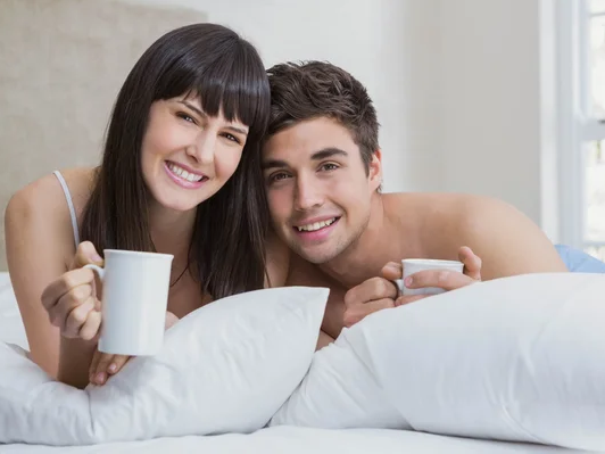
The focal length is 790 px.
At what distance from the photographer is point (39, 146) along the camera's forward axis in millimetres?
2250

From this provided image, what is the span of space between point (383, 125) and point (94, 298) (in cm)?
267

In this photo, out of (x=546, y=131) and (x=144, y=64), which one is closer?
(x=144, y=64)

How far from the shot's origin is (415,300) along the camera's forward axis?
1.00 meters

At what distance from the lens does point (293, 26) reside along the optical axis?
3.08 m

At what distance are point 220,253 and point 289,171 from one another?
0.21m

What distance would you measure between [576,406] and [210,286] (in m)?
0.88

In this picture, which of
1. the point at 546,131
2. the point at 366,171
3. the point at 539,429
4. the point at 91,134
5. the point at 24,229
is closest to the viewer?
the point at 539,429

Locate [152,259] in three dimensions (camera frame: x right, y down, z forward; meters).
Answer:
(-0.15, 0.03, 0.79)

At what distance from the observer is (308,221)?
58.2 inches

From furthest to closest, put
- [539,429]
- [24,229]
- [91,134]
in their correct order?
1. [91,134]
2. [24,229]
3. [539,429]

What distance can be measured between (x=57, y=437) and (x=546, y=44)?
3006 mm

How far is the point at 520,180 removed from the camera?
3389 mm

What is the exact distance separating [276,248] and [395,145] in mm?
1958

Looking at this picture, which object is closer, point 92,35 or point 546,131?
point 92,35

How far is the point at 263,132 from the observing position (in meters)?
1.45

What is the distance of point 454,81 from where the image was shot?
144 inches

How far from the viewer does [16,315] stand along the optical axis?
1738 mm

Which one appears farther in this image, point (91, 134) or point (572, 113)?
point (572, 113)

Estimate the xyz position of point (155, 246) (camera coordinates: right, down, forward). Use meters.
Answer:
(-0.28, 0.04, 1.53)

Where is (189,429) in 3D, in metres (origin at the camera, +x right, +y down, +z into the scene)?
(-0.12, 0.22, 0.87)

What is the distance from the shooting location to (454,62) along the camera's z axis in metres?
3.65

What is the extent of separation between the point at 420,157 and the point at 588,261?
1.72 metres
